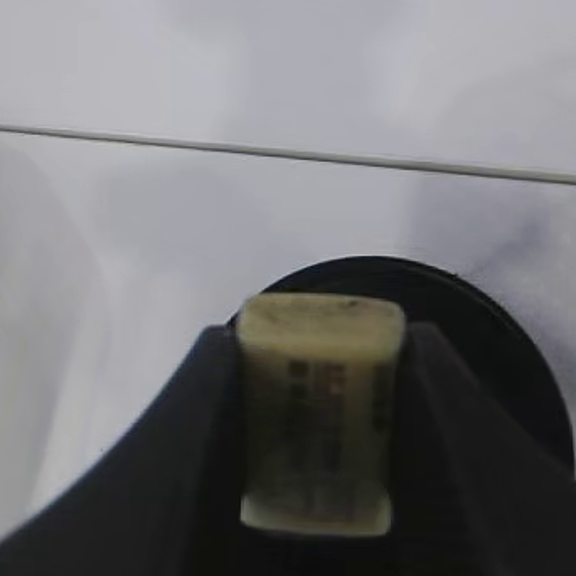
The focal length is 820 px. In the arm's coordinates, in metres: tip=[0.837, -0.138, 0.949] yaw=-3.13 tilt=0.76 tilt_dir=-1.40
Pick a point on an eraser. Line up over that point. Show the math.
Eraser: pixel (319, 410)
Where the gripper would land: (313, 348)
Offset right in the image ≈ 0.002 m
Offset up in the image ≈ -0.009 m
Image right, in the arm's axes = (cos(yaw), sin(yaw)) = (cos(-3.13), sin(-3.13)) = (-1.000, -0.012)
Image up, in the arm's axes = (-sin(yaw), cos(yaw)) = (0.012, -1.000)
Move = offset right × image right + offset up × image up = 0.002 × (-1.000, -0.012) + (-0.009) × (0.012, -1.000) = (-0.002, 0.009) m
Target = tip + move = (0.837, -0.138) + (-0.002, 0.009) = (0.835, -0.129) m
Length of the move = √((-0.002)² + 0.009²) = 0.009 m
Lined up before the move (within 0.02 m)? 0.009 < 0.02, so yes
